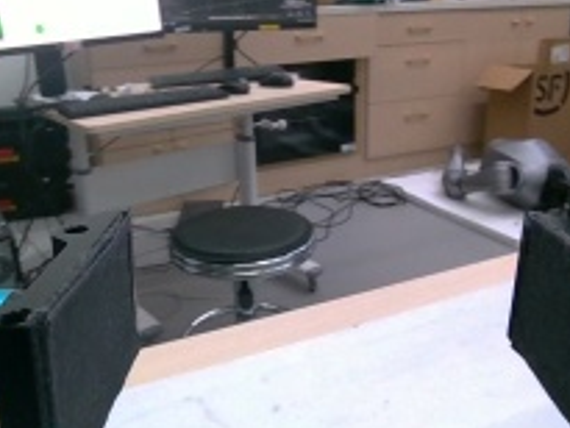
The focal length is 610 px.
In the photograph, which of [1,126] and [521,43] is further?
[521,43]

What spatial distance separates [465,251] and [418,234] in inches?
8.73

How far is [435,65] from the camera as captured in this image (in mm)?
3103

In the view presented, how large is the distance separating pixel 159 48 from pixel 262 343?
224.2 centimetres

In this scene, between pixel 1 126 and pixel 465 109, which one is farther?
pixel 465 109

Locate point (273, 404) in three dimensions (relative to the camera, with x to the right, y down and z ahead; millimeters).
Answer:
(-8, 123, 388)

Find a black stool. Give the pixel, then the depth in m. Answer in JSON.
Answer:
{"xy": [243, 237], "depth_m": 1.268}

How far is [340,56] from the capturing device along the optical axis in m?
2.827

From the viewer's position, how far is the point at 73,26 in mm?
1599

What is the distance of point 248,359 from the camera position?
43.6cm

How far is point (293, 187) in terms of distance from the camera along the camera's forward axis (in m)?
2.951

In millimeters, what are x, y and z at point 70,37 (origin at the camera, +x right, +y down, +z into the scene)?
(-573, -472, 1599)

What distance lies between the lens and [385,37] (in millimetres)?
2929

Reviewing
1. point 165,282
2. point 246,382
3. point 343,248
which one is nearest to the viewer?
point 246,382

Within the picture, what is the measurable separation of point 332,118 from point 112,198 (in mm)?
1439

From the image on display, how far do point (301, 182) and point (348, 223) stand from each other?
0.508m

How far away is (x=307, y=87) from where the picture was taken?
5.820 feet

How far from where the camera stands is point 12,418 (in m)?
0.069
